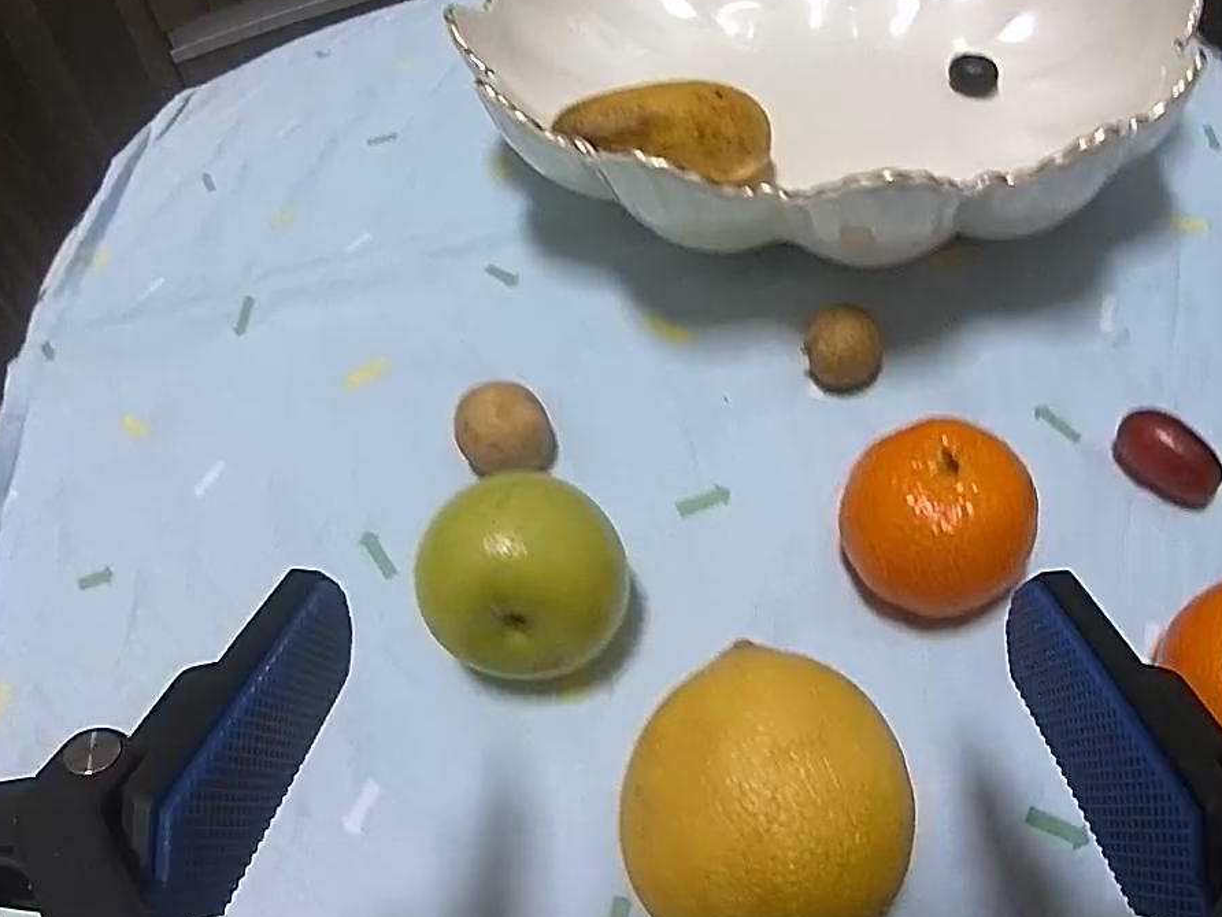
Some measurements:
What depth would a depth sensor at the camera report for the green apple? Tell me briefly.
About 16.6 centimetres.
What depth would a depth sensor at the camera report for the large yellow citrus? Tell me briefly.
About 12.0 centimetres.
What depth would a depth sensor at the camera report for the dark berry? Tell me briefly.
About 31.4 centimetres.
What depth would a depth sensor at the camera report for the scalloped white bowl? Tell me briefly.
About 21.4 centimetres.
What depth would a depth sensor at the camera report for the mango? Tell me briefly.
About 25.7 centimetres.
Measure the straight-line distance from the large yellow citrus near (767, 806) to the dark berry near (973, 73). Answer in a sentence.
It's about 28.6 centimetres.
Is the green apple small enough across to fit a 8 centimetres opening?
Yes
